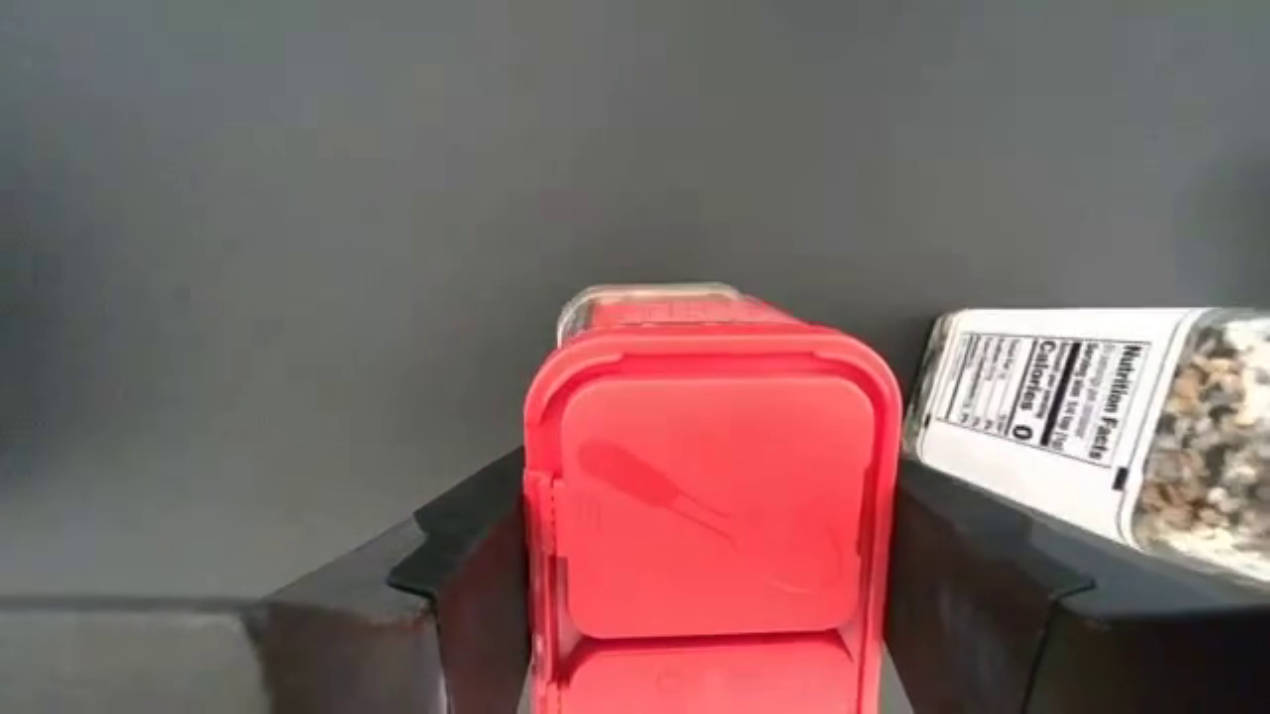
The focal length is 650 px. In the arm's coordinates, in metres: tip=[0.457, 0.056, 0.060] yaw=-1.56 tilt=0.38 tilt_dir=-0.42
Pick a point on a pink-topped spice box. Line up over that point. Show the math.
Pink-topped spice box: at (707, 520)
Spot straight below the gripper: (699, 476)
Error right in the picture ≈ -0.007 m
Error up in the picture ≈ 0.000 m
Picture right, in the arm's axes = (cos(yaw), sin(yaw)) = (cos(-1.56), sin(-1.56)) = (0.011, -1.000)
Picture up, in the arm's axes = (-sin(yaw), cos(yaw)) = (1.000, 0.011)
Move = error right * picture right + error up * picture up = -0.007 * (0.011, -1.000) + 0.000 * (1.000, 0.011) = (0.000, 0.007) m
Goal = tip + move = (0.457, 0.056) + (0.000, 0.007) = (0.457, 0.063) m
Distance to move = sqrt(0.000^2 + 0.007^2) = 0.007 m
Lined up before the move (within 0.02 m)? 0.007 < 0.02, so yes
